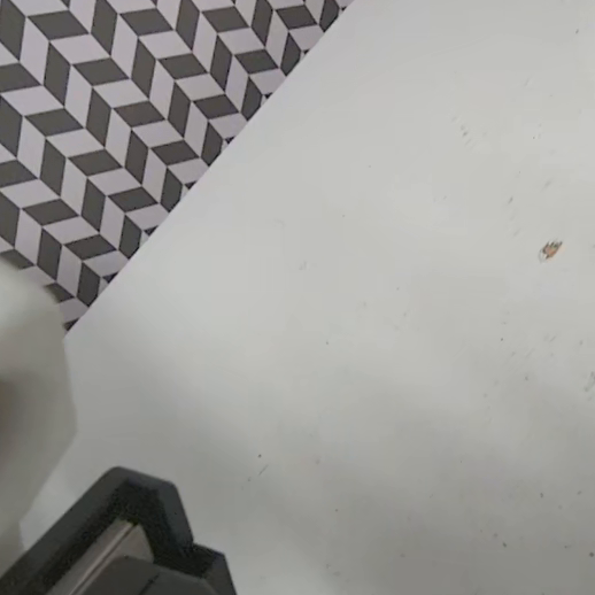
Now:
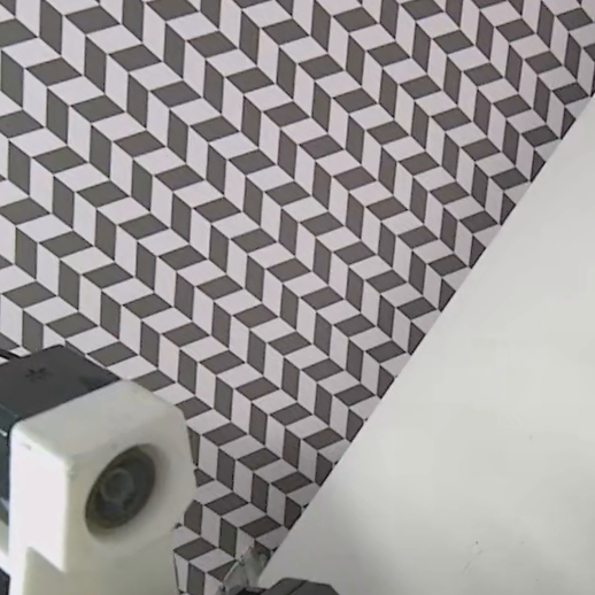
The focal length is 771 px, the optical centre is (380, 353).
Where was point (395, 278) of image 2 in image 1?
[161, 114]
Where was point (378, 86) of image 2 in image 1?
out of view
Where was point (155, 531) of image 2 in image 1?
moved
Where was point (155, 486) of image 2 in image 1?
moved
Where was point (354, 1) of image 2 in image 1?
out of view
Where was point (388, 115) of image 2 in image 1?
out of view
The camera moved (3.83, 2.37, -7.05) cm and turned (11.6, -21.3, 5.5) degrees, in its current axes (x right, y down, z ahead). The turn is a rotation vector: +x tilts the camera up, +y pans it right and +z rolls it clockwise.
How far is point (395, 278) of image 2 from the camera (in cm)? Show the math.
Match in image 1: (161, 114)
Lens distortion: small, but non-square pixels can throw off triangulation
Depth ~ 71.5 cm
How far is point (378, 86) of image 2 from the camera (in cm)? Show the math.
Match in image 1: out of view, so can't triangulate
Depth ~ 67.8 cm
